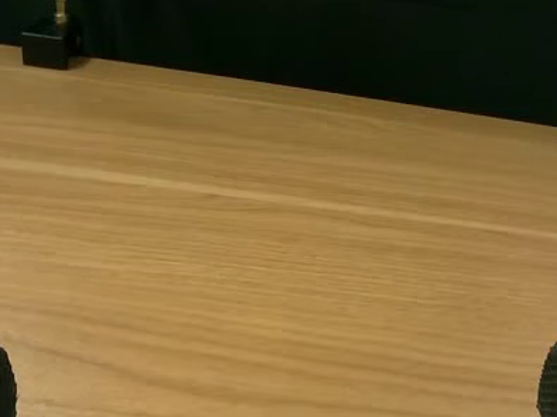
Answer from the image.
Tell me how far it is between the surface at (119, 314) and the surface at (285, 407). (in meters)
Measured point to point, the surface at (119, 314) and the surface at (285, 407) are 0.103 m apart.
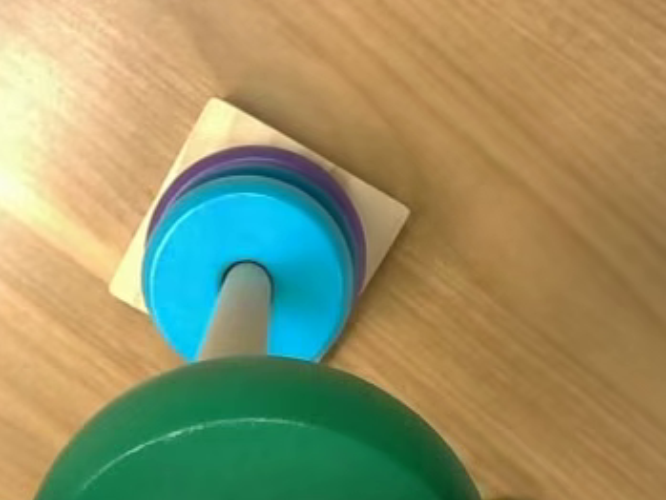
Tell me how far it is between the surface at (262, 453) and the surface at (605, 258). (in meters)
Measured point to point, the surface at (262, 453) and the surface at (605, 258) are 0.256 m apart.
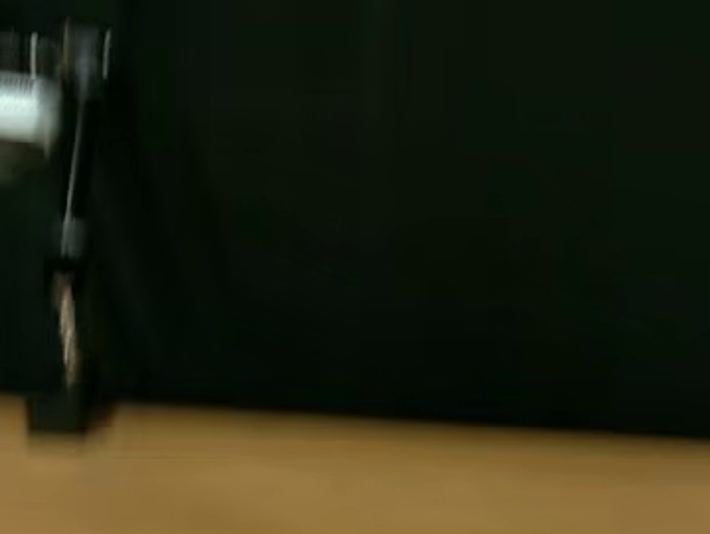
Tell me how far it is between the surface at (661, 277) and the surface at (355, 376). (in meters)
Measured point to point, the surface at (661, 277) and the surface at (355, 376) are 0.297 m apart.
